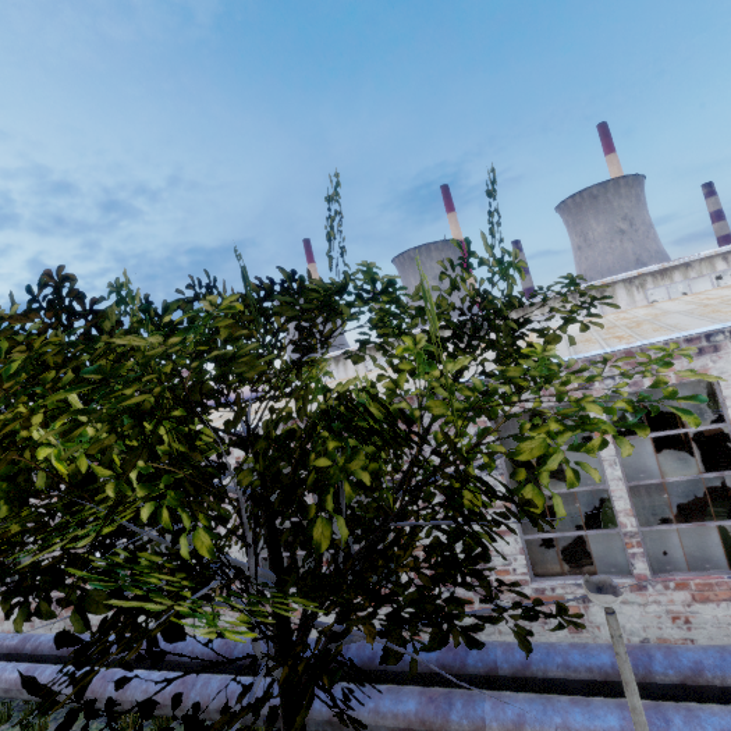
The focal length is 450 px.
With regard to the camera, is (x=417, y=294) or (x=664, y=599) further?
(x=664, y=599)

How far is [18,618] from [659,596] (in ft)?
29.0

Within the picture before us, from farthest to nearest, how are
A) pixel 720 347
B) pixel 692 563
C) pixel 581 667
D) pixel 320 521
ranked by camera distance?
1. pixel 692 563
2. pixel 720 347
3. pixel 581 667
4. pixel 320 521

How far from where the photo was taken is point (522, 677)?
6.41 metres

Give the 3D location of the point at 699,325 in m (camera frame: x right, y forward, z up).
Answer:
(5.71, 7.51, 0.72)

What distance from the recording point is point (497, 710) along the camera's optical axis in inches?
224

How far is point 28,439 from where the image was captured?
3.07m

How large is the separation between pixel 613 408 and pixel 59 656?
521 inches

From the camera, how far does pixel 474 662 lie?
6.74 metres

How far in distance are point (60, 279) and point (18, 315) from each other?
44 centimetres

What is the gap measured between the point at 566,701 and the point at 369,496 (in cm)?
324

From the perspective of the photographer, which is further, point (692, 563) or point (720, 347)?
point (692, 563)

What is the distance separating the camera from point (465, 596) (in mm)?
9071

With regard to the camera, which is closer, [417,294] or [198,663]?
[417,294]

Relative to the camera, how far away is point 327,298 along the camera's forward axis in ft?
13.1

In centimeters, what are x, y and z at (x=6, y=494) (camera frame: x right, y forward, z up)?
(-240, 307, -85)

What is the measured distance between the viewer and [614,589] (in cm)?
397

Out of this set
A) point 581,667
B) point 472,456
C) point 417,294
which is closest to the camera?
point 472,456

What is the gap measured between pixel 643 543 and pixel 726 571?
1174 millimetres

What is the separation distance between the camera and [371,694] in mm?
6468

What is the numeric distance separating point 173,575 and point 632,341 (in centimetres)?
771

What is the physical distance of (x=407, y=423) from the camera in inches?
89.0

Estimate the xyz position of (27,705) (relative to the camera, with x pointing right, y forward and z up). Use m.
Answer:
(-7.80, 10.95, -7.77)
